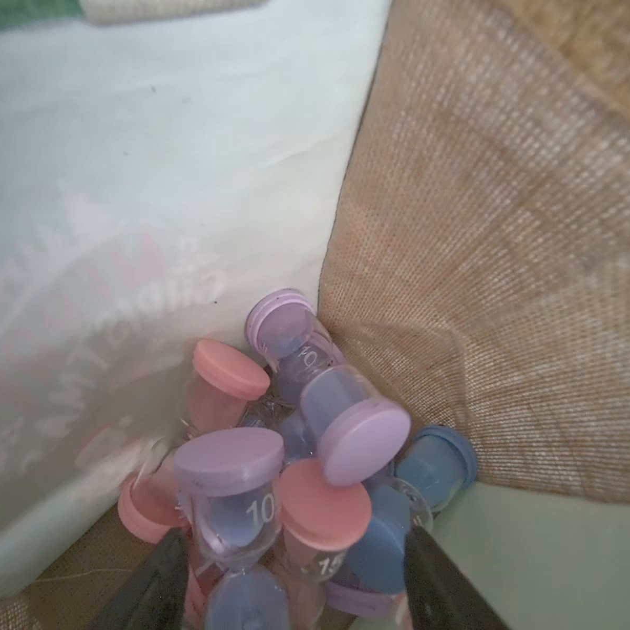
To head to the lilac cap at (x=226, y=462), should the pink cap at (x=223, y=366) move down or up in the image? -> Down
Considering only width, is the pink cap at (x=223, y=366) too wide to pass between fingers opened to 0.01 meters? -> Yes
